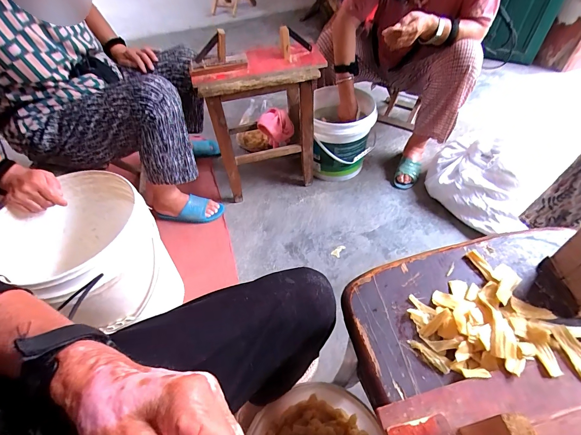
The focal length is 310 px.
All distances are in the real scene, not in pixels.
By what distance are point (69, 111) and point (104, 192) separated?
234 millimetres

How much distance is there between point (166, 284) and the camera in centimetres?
76.6

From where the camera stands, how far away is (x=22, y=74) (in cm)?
70.1

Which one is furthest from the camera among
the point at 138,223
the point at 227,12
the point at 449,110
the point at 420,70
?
the point at 227,12

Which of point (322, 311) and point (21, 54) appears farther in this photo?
point (21, 54)

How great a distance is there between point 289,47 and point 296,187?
46.8cm

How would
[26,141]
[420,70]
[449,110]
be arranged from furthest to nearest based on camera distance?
[420,70]
[449,110]
[26,141]

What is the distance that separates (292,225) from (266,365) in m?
0.71

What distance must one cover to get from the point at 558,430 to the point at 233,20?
2.64m

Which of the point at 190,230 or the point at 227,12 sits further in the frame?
the point at 227,12

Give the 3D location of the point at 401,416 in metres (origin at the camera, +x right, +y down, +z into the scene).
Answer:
(0.117, 0.210, 0.329)

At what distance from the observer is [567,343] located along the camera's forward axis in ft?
1.21

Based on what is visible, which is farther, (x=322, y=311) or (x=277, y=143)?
(x=277, y=143)

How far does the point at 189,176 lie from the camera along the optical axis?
0.95m

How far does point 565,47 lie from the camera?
63.46 inches

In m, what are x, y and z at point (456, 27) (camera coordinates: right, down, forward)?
(0.497, -0.571, 0.932)

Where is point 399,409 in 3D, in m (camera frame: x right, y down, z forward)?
(0.117, 0.206, 0.333)

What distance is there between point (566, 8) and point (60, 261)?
7.794ft

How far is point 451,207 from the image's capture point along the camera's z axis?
104.4 cm

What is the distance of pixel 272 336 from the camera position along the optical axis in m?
0.36

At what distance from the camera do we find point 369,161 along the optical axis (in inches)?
49.35

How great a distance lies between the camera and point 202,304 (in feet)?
1.27

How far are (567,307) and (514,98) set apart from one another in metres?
1.76
